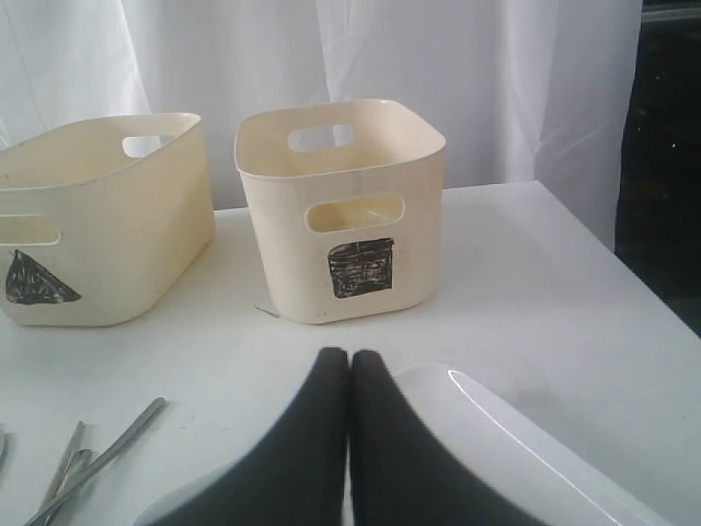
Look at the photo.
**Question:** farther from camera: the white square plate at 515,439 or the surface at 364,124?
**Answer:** surface at 364,124

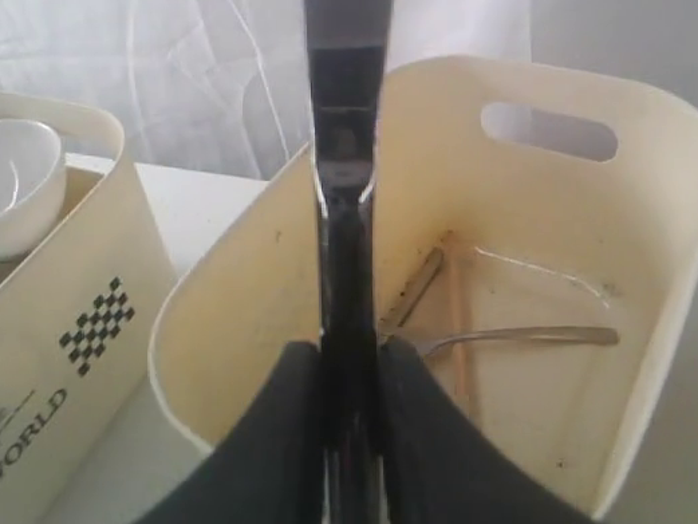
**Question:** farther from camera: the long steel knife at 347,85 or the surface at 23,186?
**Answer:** surface at 23,186

